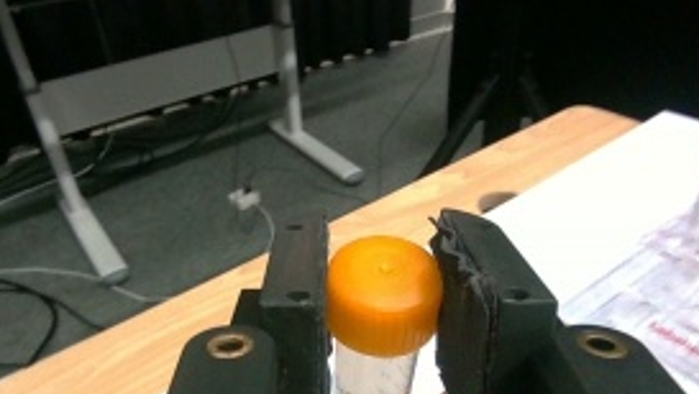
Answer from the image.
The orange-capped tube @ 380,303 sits 3 in from the camera.
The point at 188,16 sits 76 in from the camera.
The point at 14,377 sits 14 in from the camera.
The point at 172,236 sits 60 in from the camera.
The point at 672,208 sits 18 in from the camera.
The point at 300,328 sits 3 in from the camera.
